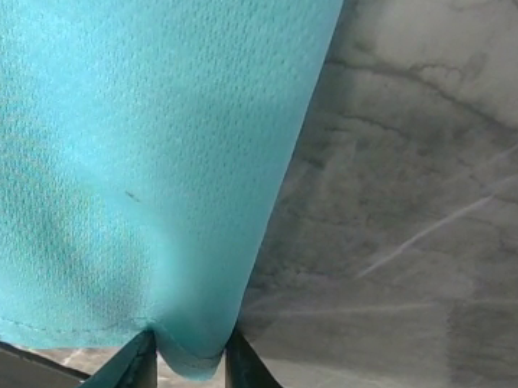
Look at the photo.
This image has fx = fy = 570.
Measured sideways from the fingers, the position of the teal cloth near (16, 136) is 0.027 m to the left.
